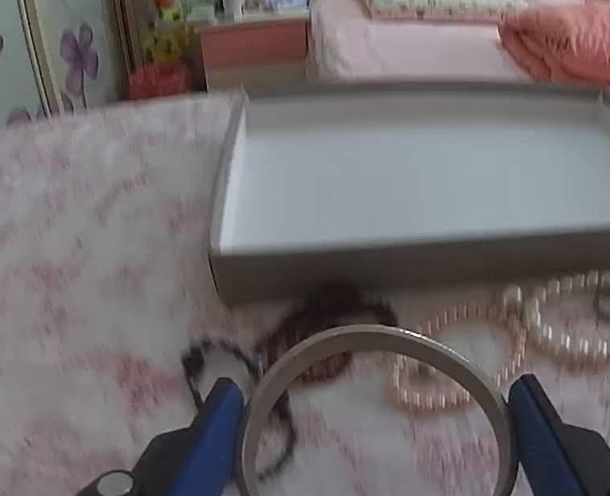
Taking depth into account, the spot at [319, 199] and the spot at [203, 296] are 100 millimeters apart.
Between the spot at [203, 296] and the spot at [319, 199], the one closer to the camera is the spot at [203, 296].
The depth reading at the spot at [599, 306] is 223 millimeters.
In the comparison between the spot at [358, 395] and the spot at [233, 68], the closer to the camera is the spot at [358, 395].
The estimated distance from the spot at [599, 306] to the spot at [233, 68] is 1943 millimeters.
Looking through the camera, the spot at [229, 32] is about 1854 millimeters away.
